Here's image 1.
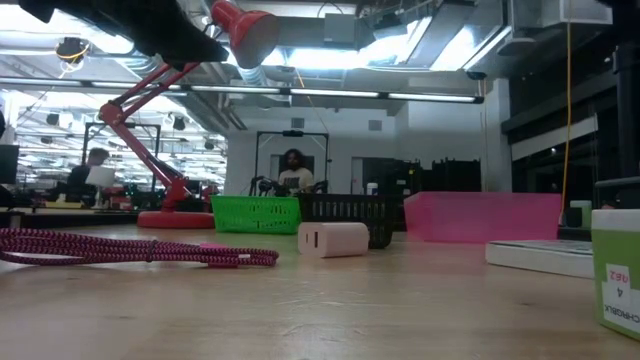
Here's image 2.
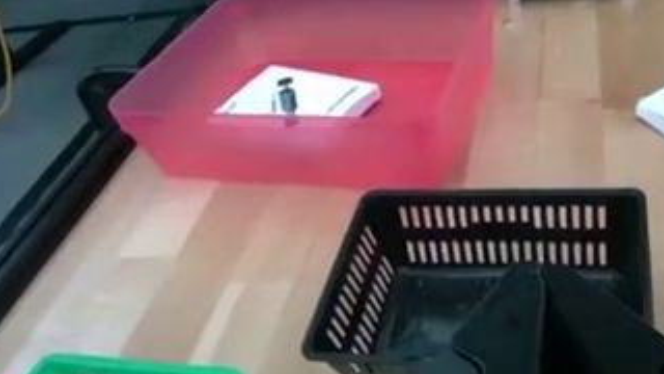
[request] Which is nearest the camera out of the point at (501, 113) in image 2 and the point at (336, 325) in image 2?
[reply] The point at (336, 325) in image 2.
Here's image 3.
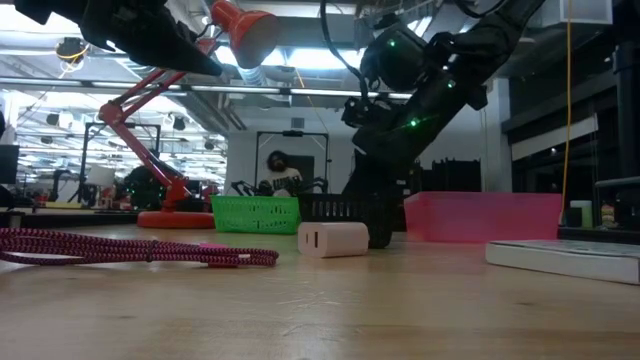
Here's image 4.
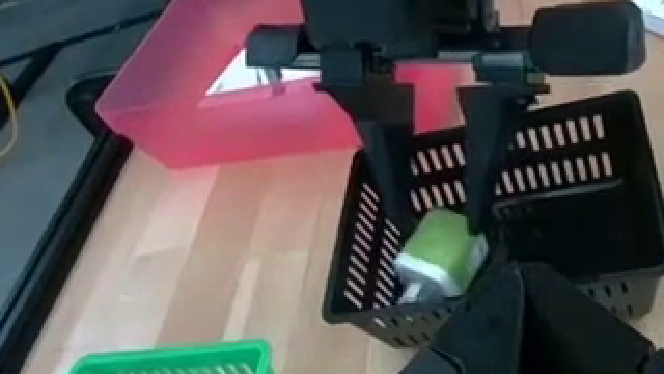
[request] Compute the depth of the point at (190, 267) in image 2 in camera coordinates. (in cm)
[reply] About 46.2 cm.
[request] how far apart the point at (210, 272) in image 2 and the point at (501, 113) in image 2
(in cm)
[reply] About 23.6 cm.
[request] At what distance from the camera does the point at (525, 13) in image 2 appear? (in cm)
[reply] About 60.5 cm.
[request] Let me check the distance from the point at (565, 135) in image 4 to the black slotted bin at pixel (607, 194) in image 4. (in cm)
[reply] About 3.9 cm.
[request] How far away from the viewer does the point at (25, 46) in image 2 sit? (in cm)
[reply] About 317.0 cm.
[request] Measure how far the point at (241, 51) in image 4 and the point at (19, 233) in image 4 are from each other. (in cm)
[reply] About 188.4 cm.
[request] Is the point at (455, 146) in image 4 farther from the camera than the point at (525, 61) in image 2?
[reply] No.
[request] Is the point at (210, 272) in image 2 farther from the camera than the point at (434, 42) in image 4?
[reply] Yes.
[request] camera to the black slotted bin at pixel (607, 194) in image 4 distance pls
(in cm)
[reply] About 34.0 cm.
